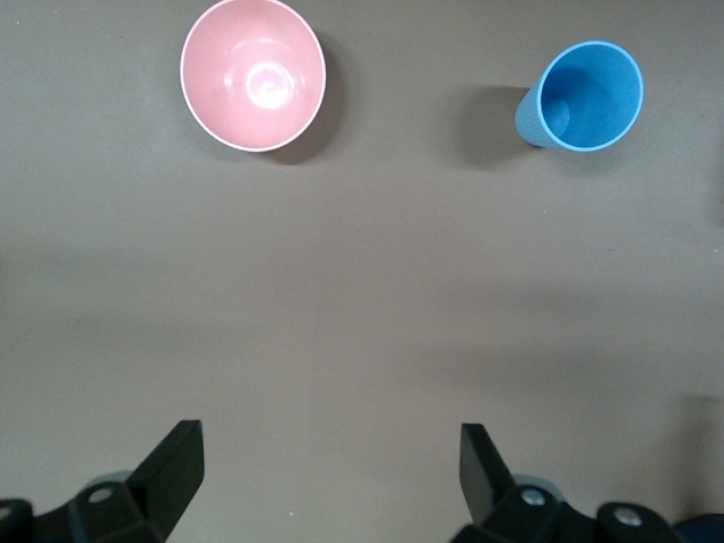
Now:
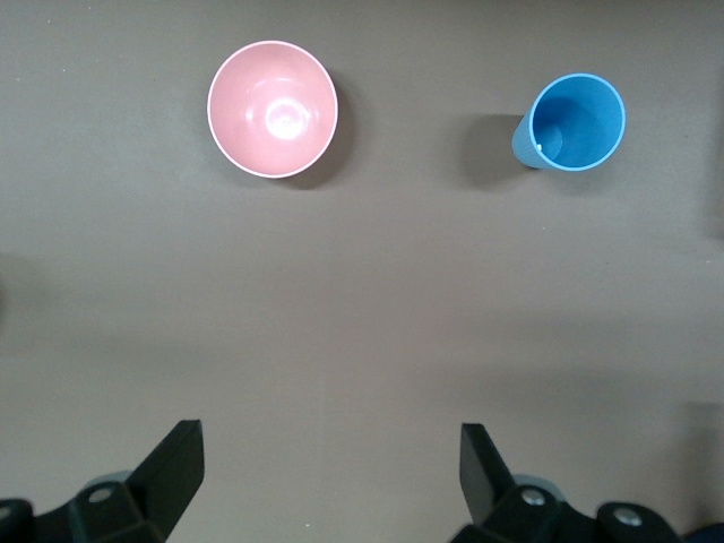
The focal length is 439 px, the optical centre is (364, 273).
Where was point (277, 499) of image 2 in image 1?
[260, 488]
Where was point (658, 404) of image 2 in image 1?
[656, 396]
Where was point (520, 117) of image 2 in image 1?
[526, 89]
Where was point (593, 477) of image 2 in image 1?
[585, 469]
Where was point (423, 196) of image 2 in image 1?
[418, 174]
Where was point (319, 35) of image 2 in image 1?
out of view
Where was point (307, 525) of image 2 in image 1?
[290, 514]
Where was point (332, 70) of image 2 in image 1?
[320, 32]
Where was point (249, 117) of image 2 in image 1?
[228, 82]
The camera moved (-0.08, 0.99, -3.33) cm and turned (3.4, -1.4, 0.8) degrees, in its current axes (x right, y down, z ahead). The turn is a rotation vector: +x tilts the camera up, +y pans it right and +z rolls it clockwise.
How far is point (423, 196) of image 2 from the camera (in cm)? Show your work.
In image 1: (418, 174)
Lens distortion: small
Corrected for the turn = (418, 174) rotated by (-3.4, 1.4, -0.8) degrees = (427, 200)
Shift in x = 427 - 423 = 4 px, too small to triangulate
Estimated depth ~ 49.7 cm
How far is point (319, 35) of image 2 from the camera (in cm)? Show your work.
In image 1: out of view, so can't triangulate
Estimated depth ~ 48.1 cm
